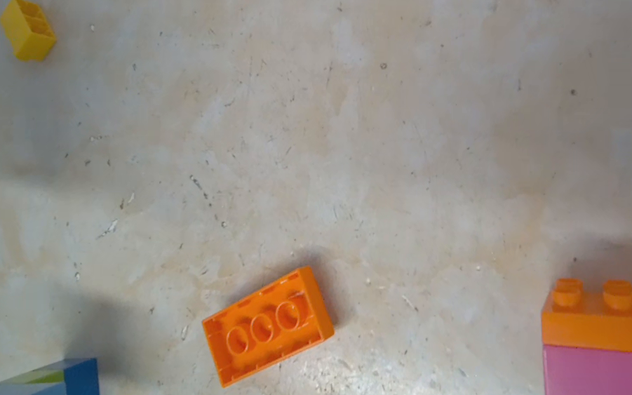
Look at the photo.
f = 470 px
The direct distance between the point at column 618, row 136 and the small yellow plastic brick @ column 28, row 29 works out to 33.4 cm.
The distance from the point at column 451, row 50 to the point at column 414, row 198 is 6.1 cm.
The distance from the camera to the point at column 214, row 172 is 26.0 cm.
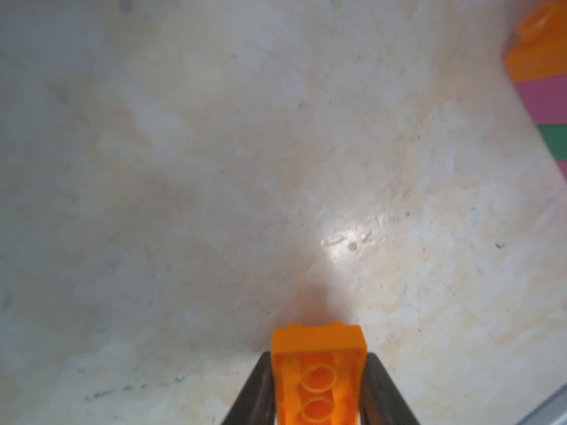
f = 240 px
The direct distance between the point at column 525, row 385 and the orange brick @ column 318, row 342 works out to 16.0 cm.
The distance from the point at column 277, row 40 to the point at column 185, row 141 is 3.7 cm.
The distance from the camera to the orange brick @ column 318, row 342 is 7.6 cm.
